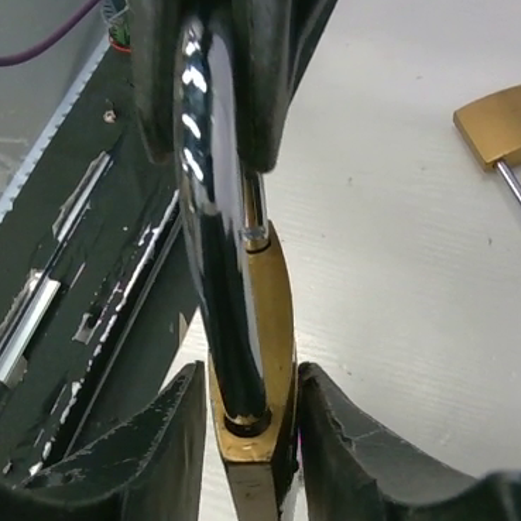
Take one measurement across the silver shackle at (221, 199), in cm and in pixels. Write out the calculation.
Physical size ≈ 6.5 cm
Endpoints: (196, 6), (253, 432)
Apparent size = √((253 - 196)² + (432 - 6)²) = 430 px
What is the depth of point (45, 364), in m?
0.33
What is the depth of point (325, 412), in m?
0.10
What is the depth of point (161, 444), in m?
0.09
